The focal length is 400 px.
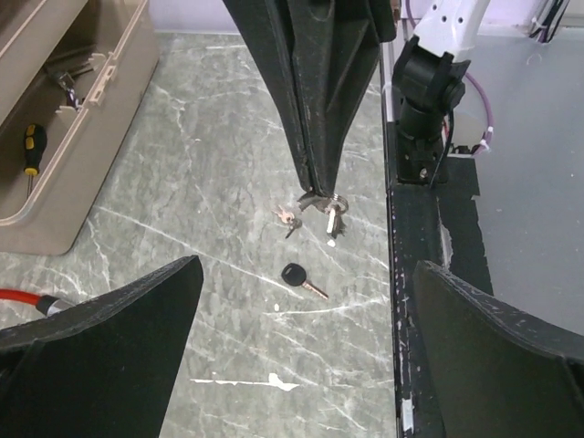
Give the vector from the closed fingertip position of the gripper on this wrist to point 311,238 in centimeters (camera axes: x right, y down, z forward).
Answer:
(2.1, 0.7, 35.7)

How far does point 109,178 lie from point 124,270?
15.1 cm

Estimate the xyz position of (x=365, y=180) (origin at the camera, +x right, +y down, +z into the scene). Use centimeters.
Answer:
(10.4, -5.4, 55.0)

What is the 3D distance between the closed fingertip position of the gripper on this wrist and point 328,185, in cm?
4.8

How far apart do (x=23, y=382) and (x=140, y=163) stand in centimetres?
56.1

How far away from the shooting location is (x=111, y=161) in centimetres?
57.8

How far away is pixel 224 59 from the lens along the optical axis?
70.2cm

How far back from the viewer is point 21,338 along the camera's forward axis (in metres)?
0.076

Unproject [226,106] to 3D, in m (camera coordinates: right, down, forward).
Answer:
(-0.103, -0.180, 0.640)

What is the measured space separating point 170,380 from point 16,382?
0.066 meters

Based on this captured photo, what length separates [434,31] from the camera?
43.4 centimetres

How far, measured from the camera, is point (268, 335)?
17.56 inches

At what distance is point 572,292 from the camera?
44.5 centimetres

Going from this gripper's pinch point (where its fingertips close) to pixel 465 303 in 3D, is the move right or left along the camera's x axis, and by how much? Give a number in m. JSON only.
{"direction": "right", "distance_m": 0.038}

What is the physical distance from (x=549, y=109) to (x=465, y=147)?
176 millimetres

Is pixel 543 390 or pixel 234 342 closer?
pixel 543 390

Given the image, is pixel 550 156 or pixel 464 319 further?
pixel 550 156

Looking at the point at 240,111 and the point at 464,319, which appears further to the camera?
the point at 240,111

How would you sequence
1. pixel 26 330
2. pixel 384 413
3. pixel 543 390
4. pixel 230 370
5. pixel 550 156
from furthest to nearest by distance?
1. pixel 550 156
2. pixel 230 370
3. pixel 384 413
4. pixel 26 330
5. pixel 543 390

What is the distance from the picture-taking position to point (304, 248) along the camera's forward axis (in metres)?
0.500

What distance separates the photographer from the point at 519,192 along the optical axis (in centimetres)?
52.1

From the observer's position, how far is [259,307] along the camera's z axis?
18.25 inches

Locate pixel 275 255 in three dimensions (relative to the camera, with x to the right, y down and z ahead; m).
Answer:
(-0.020, 0.046, 0.497)

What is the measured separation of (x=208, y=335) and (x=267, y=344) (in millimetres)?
68

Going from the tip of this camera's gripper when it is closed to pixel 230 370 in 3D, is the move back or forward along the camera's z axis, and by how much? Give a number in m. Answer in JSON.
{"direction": "forward", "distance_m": 0.279}

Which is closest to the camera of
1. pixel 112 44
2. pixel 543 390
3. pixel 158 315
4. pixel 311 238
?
pixel 543 390

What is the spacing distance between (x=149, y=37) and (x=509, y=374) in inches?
28.14
